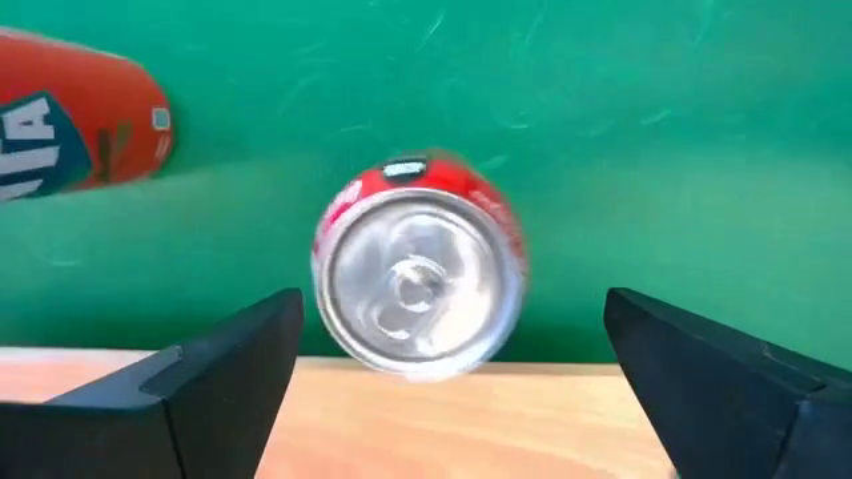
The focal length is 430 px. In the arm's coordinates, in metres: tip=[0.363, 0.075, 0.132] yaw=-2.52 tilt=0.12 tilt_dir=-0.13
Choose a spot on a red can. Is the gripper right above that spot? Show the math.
Red can: pixel (417, 288)
Spot straight below the gripper: (466, 297)
Gap right in the image ≈ -0.013 m
Gap up in the image ≈ 0.002 m
Image right, in the arm's axes = (cos(yaw), sin(yaw)) = (cos(-2.52), sin(-2.52)) = (-0.813, -0.582)
Image up, in the arm's axes = (-sin(yaw), cos(yaw)) = (0.582, -0.813)
Move = gap right · image right + gap up · image up = -0.013 · (-0.813, -0.582) + 0.002 · (0.582, -0.813) = (0.012, 0.006) m
Goal = tip + move = (0.363, 0.075) + (0.012, 0.006) = (0.375, 0.081) m
Length of the move = √(0.012² + 0.006²) = 0.013 m
Lined up (within 0.02 m)? 0.013 < 0.02, so yes
